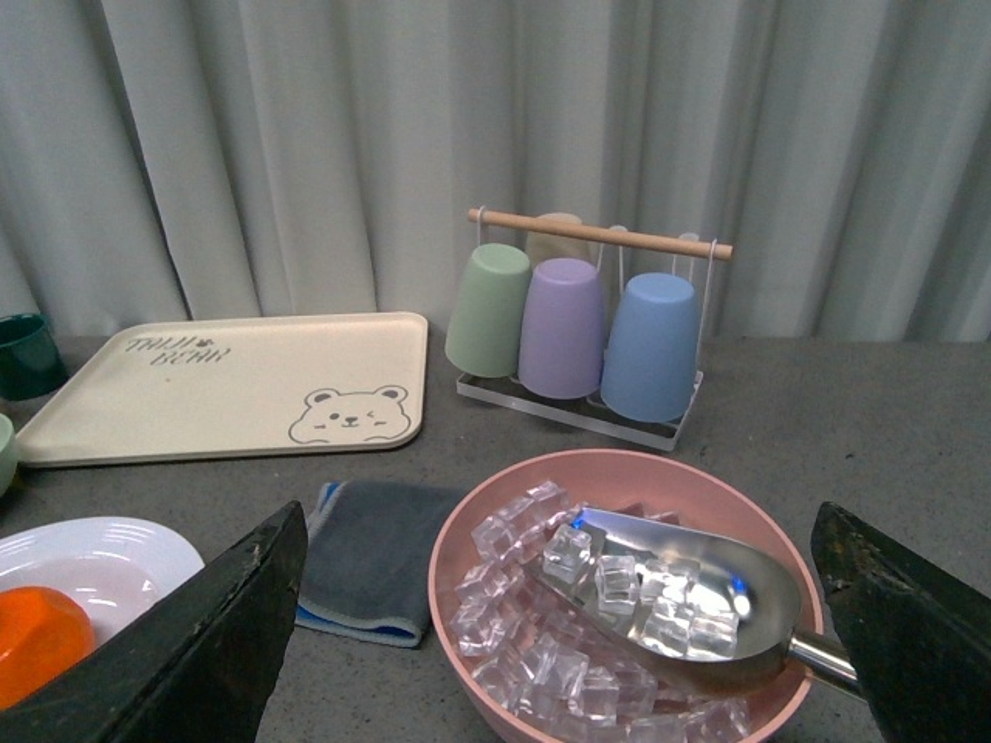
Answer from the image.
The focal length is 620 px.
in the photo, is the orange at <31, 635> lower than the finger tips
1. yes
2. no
1. yes
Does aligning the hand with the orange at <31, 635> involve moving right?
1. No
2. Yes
1. No
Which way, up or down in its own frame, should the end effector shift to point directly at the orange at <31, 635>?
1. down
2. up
1. down
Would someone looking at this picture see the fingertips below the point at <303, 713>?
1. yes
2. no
2. no
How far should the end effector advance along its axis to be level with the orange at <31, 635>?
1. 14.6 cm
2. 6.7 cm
1. 14.6 cm
